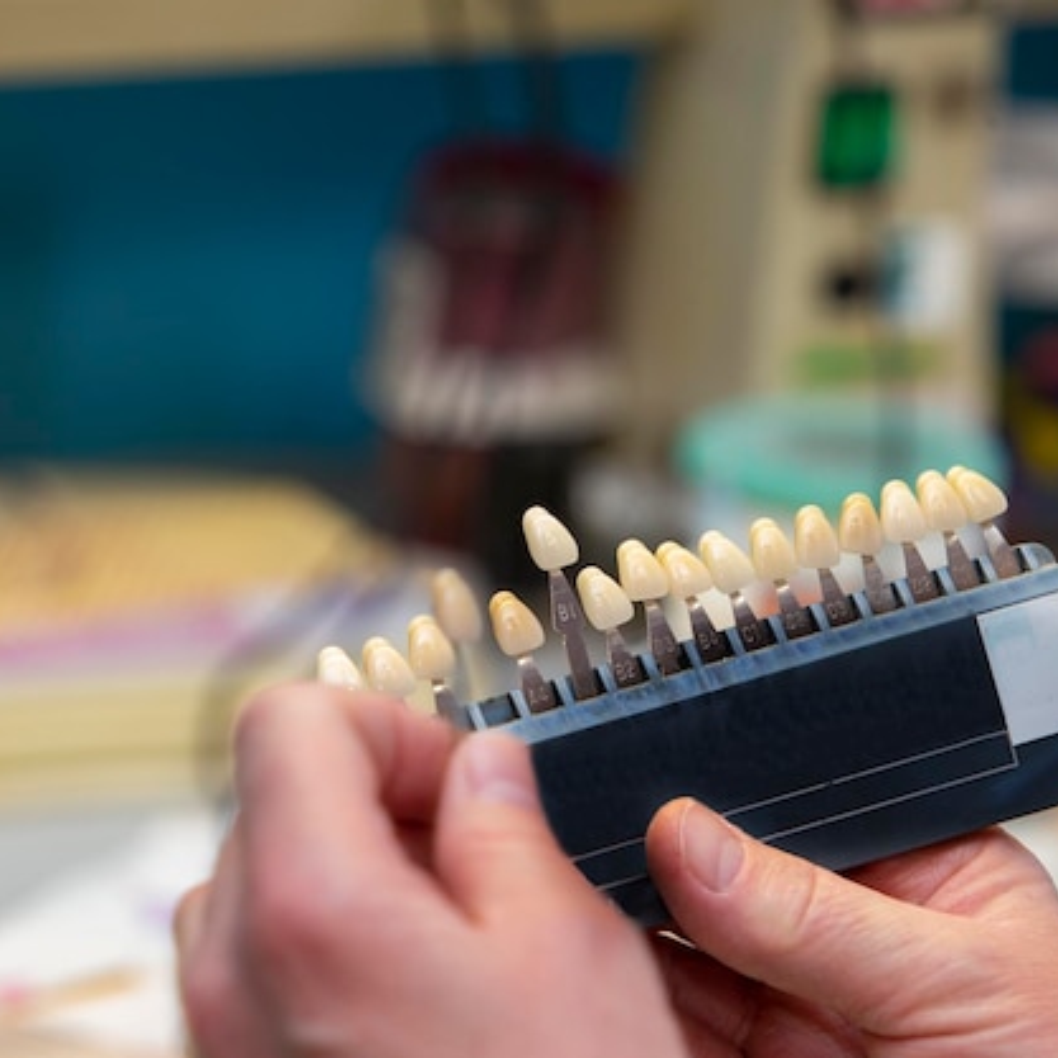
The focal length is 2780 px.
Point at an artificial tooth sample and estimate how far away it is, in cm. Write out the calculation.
Location: (561, 592)
Edges: (539, 508), (589, 696)
Size in the image = √((589 − 539)² + (696 − 508)²) = 195 px
Real size ≈ 3.7 cm
Distance = focal length × real size ÷ size in the image = 2780 × 3.7 ÷ 195 = 52.7 cm
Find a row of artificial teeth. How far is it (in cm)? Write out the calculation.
Location: (698, 589)
Edges: (318, 676), (1003, 508)
Size in the image = √((1003 − 318)² + (676 − 508)²) = 705 px
Real size ≈ 13.9 cm
Distance = focal length × real size ÷ size in the image = 2780 × 13.9 ÷ 705 = 54.8 cm
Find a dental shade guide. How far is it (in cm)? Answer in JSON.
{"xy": [805, 688], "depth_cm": 53.9}
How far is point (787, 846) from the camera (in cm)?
54.1
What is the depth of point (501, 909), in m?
0.457
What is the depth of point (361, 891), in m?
0.443
